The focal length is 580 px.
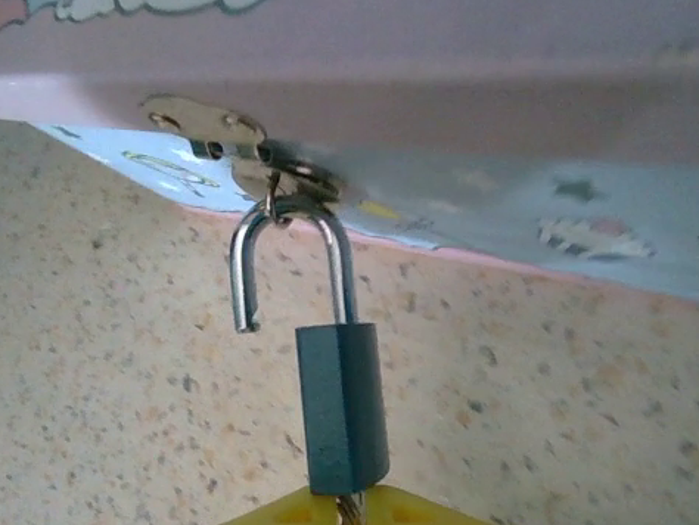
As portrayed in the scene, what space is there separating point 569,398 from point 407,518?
0.151ft

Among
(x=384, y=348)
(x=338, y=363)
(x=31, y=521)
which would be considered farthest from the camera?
(x=31, y=521)

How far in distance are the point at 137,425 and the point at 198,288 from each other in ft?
0.14

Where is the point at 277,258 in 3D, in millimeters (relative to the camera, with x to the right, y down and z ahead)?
(-19, -1, 155)

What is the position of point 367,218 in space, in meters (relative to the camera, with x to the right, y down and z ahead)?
(0.004, -0.009, 0.119)

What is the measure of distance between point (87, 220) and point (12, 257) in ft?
0.15

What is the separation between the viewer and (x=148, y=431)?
0.522 feet

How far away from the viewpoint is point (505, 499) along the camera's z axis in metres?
0.11

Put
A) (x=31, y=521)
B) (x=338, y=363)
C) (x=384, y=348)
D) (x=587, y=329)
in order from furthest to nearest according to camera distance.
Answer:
(x=31, y=521) → (x=384, y=348) → (x=587, y=329) → (x=338, y=363)

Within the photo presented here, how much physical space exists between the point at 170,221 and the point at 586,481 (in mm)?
139

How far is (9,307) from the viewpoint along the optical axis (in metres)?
0.22

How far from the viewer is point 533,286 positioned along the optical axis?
118 millimetres

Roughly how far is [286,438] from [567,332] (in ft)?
0.22

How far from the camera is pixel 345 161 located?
0.289 feet

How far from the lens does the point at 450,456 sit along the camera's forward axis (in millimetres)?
115

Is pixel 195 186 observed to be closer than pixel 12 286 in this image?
Yes

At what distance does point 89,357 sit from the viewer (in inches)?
7.18

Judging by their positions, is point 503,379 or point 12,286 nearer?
point 503,379

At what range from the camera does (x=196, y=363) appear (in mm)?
158

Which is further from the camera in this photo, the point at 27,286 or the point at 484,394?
the point at 27,286

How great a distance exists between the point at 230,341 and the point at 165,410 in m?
0.03

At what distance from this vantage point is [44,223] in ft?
0.73

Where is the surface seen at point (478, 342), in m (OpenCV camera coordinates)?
(0.027, 0.017, 0.120)
